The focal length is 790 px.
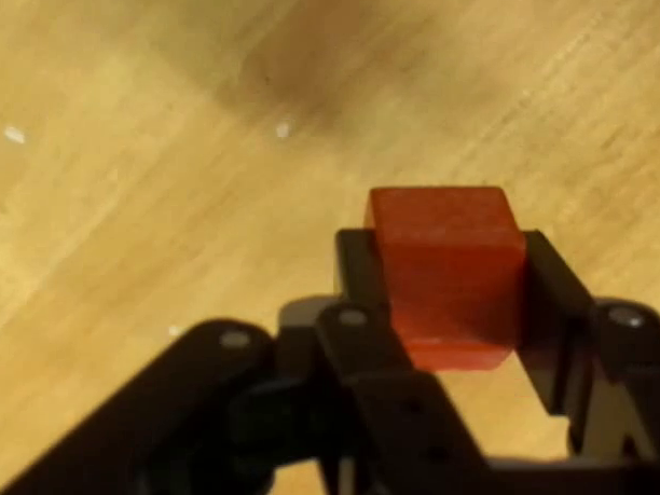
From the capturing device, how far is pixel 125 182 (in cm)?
25.5

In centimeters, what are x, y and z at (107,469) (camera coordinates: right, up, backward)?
(-2.6, -2.6, -9.1)

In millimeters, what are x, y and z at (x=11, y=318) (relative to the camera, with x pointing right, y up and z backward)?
(-111, -25, -274)

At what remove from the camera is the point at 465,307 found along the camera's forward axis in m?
0.157

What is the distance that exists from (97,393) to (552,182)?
18.5 centimetres

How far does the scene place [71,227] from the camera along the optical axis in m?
0.260

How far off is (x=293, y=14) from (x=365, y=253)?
0.112m

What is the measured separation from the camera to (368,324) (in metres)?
0.126

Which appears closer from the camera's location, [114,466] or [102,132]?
[114,466]

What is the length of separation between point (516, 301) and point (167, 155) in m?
0.137

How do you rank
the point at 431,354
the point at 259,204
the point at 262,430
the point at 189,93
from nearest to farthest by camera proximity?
the point at 262,430
the point at 431,354
the point at 189,93
the point at 259,204

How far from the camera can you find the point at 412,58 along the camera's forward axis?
25.2cm

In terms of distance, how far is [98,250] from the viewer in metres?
0.266

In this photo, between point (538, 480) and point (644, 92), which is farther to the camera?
point (644, 92)

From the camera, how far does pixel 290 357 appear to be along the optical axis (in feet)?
0.409

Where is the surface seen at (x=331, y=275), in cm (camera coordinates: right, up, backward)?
(0.0, -1.0, -28.8)

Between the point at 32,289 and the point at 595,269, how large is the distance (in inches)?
8.20

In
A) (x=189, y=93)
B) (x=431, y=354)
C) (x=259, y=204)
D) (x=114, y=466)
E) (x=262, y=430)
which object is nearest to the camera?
(x=114, y=466)

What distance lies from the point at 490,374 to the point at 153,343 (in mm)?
136

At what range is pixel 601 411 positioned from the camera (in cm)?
11.8

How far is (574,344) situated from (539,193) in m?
0.160

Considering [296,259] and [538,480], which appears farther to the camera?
[296,259]

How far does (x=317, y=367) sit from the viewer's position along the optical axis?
0.122 m
